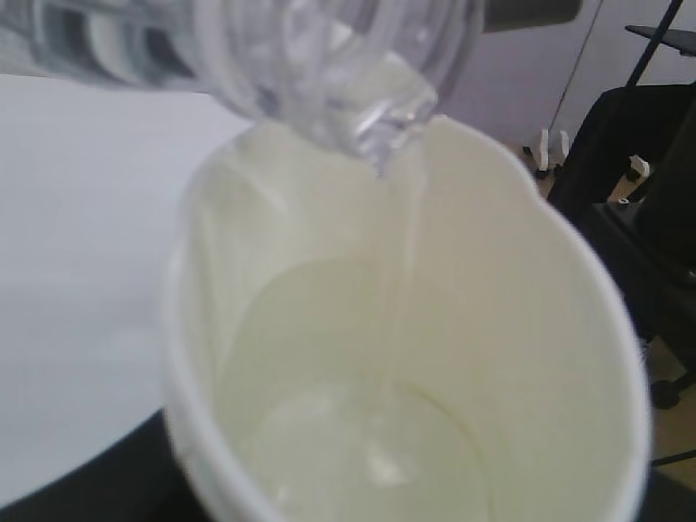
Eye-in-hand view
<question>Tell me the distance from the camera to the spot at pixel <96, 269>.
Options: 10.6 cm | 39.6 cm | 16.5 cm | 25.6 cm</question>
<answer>25.6 cm</answer>
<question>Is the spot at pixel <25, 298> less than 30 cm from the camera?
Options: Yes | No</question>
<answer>Yes</answer>
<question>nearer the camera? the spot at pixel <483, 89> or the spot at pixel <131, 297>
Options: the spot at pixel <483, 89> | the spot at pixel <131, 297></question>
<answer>the spot at pixel <131, 297></answer>
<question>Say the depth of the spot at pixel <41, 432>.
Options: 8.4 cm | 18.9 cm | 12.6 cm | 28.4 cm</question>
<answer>18.9 cm</answer>
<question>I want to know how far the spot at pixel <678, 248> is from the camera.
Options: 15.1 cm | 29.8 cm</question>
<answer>29.8 cm</answer>
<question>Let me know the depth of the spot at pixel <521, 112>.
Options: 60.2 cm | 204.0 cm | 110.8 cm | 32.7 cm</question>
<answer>204.0 cm</answer>
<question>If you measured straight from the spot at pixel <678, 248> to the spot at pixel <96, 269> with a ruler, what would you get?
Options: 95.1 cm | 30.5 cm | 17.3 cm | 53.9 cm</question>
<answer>30.5 cm</answer>
